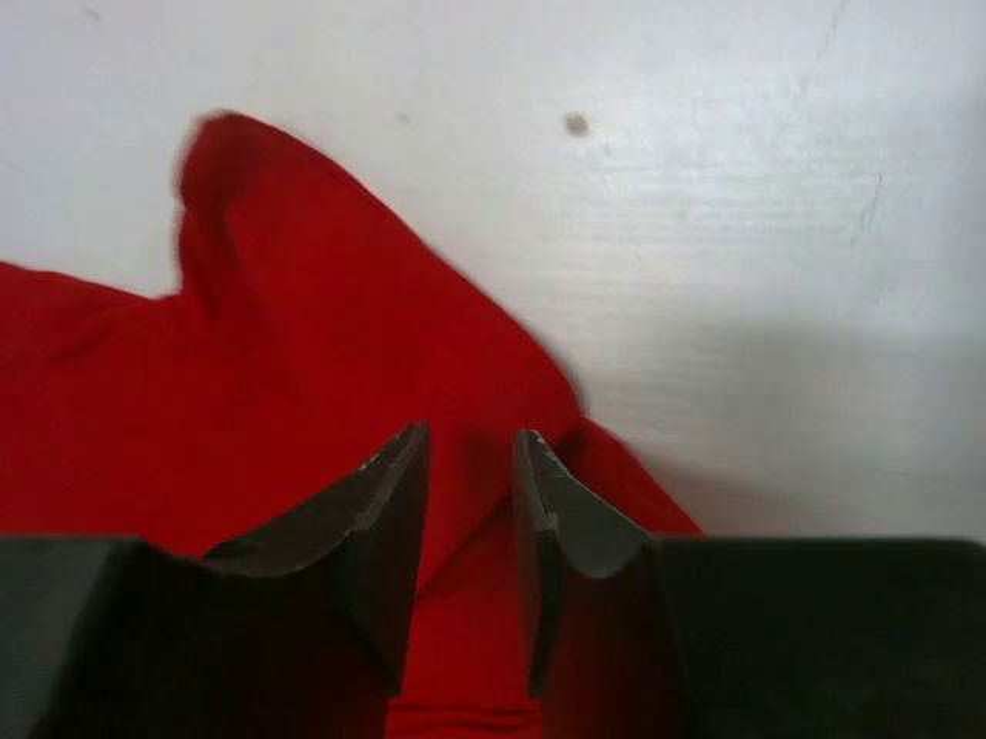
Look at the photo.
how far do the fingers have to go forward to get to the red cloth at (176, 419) 6.3 centimetres
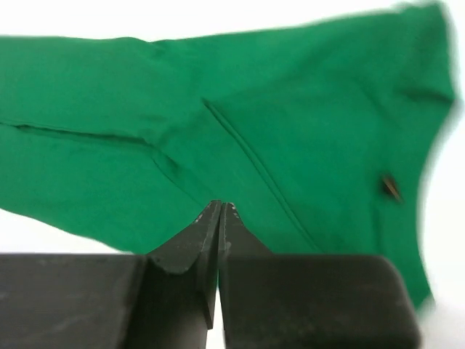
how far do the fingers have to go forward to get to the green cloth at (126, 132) 12.9 centimetres
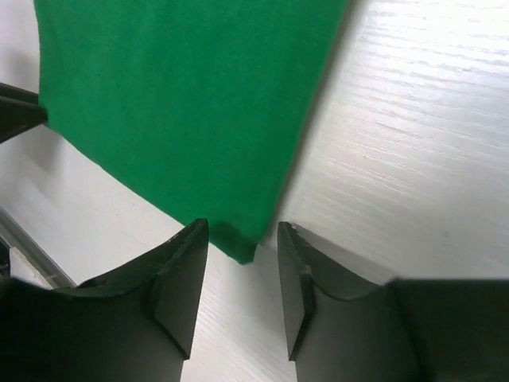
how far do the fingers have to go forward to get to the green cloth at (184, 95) 7.0 centimetres
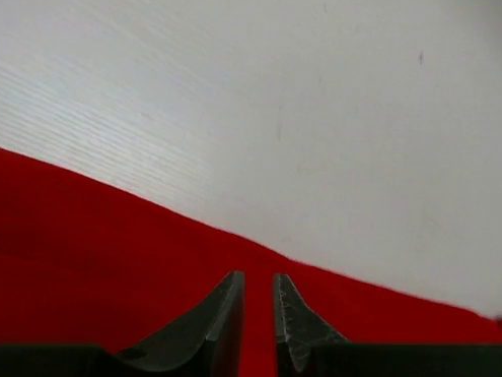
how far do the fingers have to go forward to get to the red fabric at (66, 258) 3.9 centimetres
